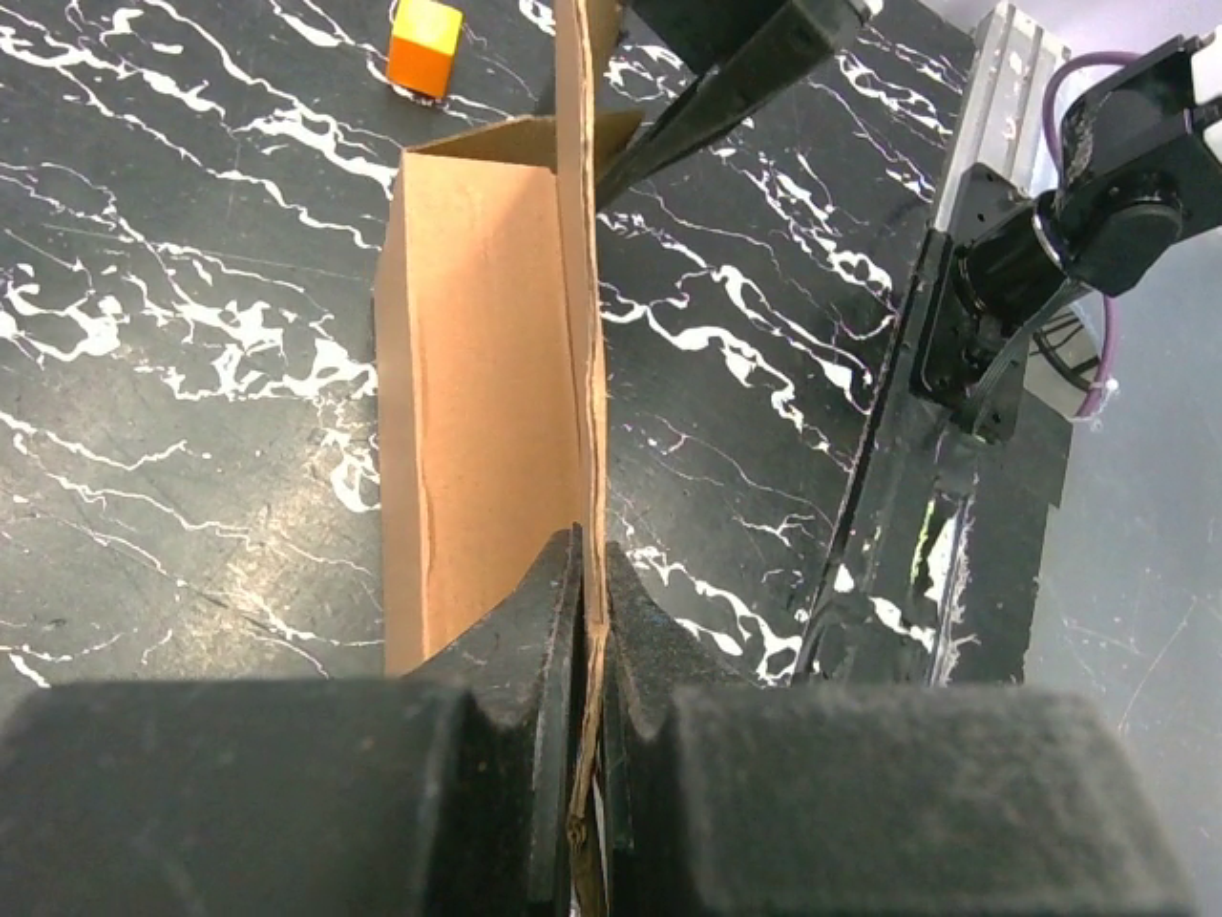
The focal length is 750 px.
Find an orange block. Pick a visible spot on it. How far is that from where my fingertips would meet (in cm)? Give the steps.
Where the fingertips would meet: at (588, 558), depth ≈ 14.9 cm
Orange block: at (426, 29), depth ≈ 34.0 cm
Forward = object depth − fingertip depth = 34.0 − 14.9 = 19.1 cm
Right of the fingertips ≈ -7.6 cm
Down from the fingertips ≈ -21.8 cm
Straight-line distance = √(forward² + right² + down²) = √(19.1² + (-7.6)² + (-21.8)²) = 30.0 cm
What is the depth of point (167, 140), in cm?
31.1
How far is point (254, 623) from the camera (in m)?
0.265
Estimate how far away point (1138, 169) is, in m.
0.342
